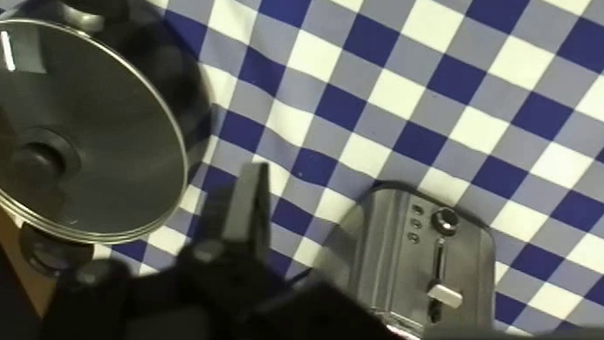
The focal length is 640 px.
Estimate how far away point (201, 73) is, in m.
0.643
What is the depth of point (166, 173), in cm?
57.8
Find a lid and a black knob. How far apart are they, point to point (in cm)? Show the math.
Lid: at (63, 133), depth ~ 56.8 cm
Black knob: at (36, 159), depth ~ 53.8 cm
Difference across the image ~ 2.4 cm
Depth difference = 56.8 - 53.8 = 3.0 cm
Total distance = sqrt(difference across the image**2 + depth difference**2) = sqrt(2.4**2 + 3.0**2) = 3.8 cm
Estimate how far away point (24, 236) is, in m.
0.676
